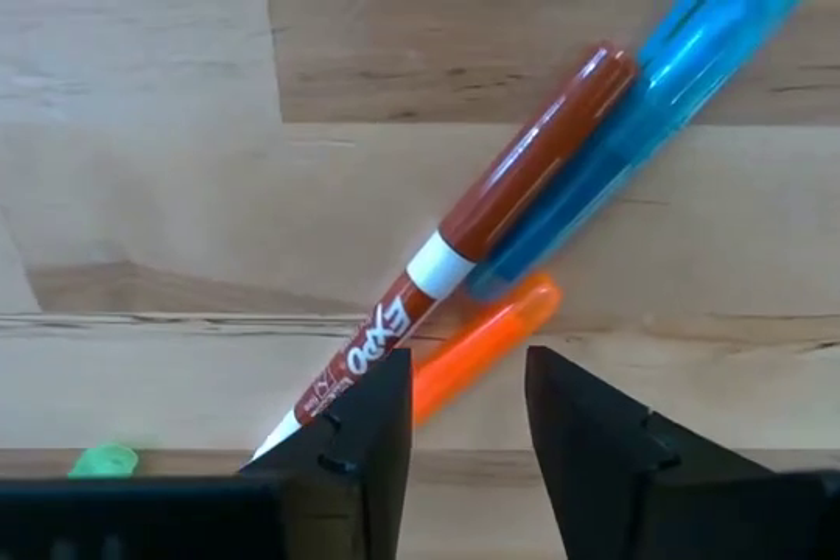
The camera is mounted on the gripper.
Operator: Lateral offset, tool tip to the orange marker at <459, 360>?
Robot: Left: 0.2 centimetres.
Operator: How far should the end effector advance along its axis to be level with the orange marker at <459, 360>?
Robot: 1.4 centimetres.
